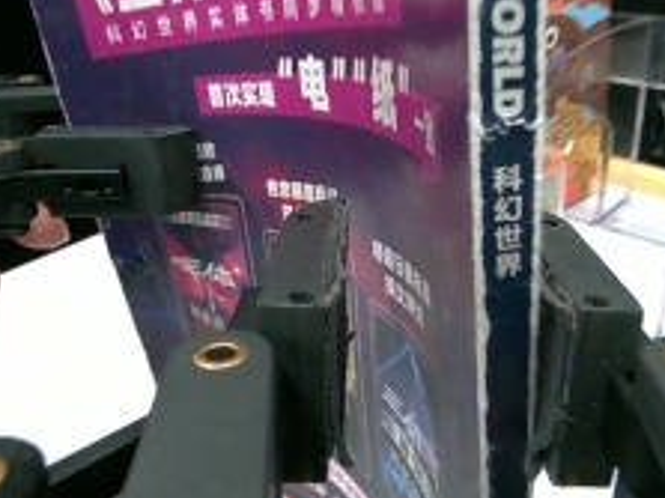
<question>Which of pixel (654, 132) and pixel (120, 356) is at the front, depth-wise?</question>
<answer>Pixel (120, 356)</answer>
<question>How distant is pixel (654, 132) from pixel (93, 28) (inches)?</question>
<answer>~61.6 inches</answer>
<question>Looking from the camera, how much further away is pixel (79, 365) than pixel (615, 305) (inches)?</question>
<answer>~11.0 inches</answer>
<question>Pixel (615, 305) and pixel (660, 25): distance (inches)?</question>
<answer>~13.3 inches</answer>
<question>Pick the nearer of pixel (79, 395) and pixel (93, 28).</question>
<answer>Pixel (93, 28)</answer>
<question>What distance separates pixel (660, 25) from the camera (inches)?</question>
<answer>~13.7 inches</answer>
